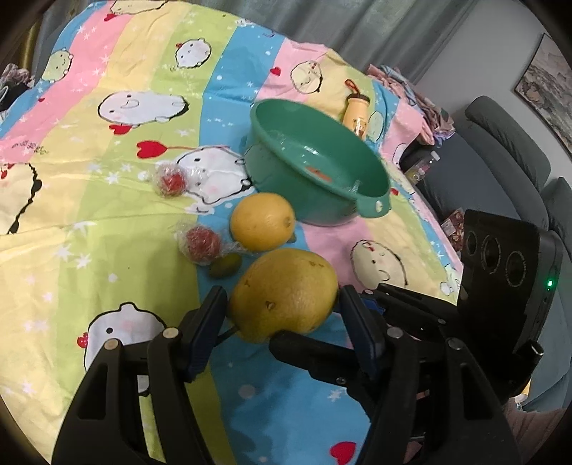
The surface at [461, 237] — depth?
22.3 inches.
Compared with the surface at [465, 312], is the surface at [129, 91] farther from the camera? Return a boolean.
True
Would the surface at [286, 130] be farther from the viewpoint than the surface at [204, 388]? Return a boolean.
True
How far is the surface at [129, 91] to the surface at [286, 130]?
About 13.1 inches.
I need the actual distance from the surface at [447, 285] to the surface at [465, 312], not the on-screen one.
~12.5 inches
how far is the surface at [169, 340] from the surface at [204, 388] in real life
Roughly 2.9 inches in a straight line.
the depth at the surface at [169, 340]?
Around 2.7 inches.
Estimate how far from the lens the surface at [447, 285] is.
13.6 inches from the camera.
